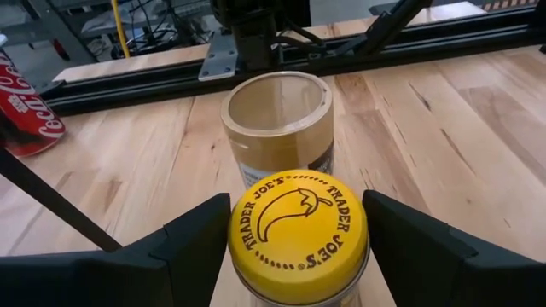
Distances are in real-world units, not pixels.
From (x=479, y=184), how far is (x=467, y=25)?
273 mm

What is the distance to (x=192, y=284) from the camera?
0.070 metres

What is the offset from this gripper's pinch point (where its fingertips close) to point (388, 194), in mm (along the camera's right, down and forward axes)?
(81, 11, 113)

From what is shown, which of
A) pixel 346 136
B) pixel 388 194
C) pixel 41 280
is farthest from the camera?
pixel 346 136

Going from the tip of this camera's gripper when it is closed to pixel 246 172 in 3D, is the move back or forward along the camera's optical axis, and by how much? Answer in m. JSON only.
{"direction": "forward", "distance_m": 0.039}

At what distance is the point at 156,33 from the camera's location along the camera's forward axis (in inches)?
94.05

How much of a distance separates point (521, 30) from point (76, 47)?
2471 millimetres

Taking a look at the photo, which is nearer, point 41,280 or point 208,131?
point 41,280

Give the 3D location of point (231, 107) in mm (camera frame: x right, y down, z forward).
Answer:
(-23, -27, 149)

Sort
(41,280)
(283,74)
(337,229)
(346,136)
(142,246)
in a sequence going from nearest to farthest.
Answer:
1. (41,280)
2. (142,246)
3. (337,229)
4. (283,74)
5. (346,136)

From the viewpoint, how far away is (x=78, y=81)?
43.3 centimetres

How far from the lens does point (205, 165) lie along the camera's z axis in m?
0.281

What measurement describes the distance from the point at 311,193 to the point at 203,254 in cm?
4.2

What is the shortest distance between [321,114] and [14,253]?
29.2 cm

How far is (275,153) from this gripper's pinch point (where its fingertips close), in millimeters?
30

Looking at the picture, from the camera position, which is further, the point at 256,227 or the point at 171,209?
the point at 171,209

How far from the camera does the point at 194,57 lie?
48.4cm

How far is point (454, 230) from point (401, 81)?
30.5 cm

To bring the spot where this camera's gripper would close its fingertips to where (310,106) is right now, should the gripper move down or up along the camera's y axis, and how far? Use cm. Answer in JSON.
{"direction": "up", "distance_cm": 4.5}

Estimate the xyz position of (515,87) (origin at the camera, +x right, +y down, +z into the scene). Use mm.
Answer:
(257, -74, 292)

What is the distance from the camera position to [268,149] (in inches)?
5.02

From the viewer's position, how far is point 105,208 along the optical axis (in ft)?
0.853

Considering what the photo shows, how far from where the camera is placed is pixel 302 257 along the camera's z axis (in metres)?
0.083

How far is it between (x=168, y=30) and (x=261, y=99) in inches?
106.15

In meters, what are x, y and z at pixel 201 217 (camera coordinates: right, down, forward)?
(-0.021, 0.018, 0.081)

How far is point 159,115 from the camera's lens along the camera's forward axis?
0.362 m
